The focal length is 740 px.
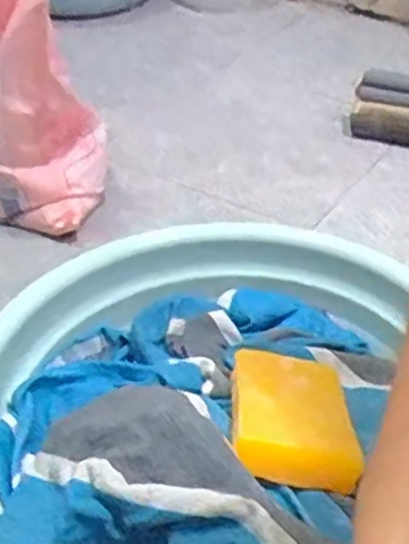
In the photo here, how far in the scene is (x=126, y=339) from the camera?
1.855 ft

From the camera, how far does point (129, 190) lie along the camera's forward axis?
0.87 meters

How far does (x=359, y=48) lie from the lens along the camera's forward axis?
1.19 meters

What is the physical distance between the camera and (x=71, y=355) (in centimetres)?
54.9

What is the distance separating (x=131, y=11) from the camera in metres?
1.29

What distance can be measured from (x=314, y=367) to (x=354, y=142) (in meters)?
0.59

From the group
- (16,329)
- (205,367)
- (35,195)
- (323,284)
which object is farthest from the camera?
(35,195)

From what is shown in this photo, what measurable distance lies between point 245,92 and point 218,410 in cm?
76.7

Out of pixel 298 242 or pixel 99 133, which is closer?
pixel 298 242

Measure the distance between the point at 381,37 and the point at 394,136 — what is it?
33.7cm

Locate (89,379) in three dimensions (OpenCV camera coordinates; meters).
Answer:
(-0.075, 0.072, 0.496)

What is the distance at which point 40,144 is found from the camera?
0.78 m

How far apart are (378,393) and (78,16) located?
0.97 meters

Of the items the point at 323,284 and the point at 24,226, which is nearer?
the point at 323,284

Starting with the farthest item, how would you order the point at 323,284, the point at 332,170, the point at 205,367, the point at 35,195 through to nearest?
the point at 332,170 → the point at 35,195 → the point at 323,284 → the point at 205,367

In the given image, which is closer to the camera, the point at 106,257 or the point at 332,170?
the point at 106,257

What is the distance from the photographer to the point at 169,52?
3.837 ft

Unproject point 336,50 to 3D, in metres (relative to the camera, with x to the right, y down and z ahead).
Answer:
(0.207, -0.341, 1.180)

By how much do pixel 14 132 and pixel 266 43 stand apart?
0.57 metres

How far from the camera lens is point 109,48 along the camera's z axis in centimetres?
117.6

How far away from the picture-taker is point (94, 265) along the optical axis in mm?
562

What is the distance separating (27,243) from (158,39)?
528 millimetres

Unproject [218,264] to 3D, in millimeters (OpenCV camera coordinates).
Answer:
(12, -5, 584)
